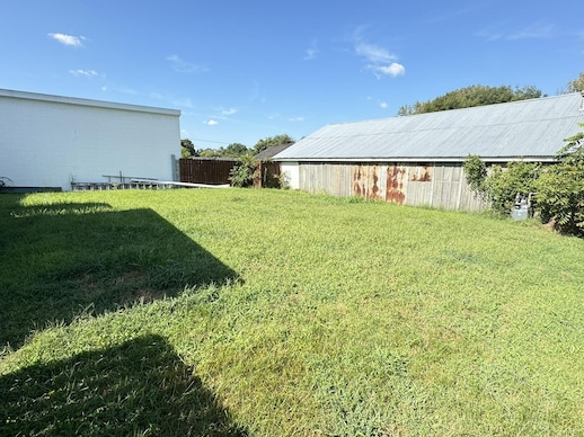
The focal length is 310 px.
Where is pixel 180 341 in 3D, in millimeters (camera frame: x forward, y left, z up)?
(2360, 857, -950)

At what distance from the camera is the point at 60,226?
5.37 metres

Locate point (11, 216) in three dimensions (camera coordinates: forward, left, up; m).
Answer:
(6.24, 5.76, 0.03)

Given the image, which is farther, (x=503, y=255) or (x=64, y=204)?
(x=64, y=204)

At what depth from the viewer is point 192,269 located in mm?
3672

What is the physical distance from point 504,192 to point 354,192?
580cm

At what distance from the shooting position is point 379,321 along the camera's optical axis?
113 inches

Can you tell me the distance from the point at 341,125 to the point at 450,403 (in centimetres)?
1827

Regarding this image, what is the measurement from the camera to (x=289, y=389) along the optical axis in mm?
1986

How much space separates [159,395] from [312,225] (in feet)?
16.8

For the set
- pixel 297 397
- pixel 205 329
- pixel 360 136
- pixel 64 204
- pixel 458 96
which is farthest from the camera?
pixel 458 96

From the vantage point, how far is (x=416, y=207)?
1139cm

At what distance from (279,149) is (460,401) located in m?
34.0

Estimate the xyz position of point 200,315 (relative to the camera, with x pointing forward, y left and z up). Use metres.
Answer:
(2.75, 0.82, -0.87)

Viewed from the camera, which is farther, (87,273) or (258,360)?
(87,273)

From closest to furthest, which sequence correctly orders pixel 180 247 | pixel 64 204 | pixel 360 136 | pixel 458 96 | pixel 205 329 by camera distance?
pixel 205 329, pixel 180 247, pixel 64 204, pixel 360 136, pixel 458 96

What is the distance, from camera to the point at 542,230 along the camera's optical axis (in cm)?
798

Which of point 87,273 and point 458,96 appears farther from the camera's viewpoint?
point 458,96

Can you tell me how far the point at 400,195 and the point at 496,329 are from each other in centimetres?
990

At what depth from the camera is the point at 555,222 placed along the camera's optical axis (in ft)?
26.6

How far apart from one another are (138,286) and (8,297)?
3.62 ft

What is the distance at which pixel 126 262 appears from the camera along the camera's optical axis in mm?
3800

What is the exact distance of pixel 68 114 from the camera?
1332 cm
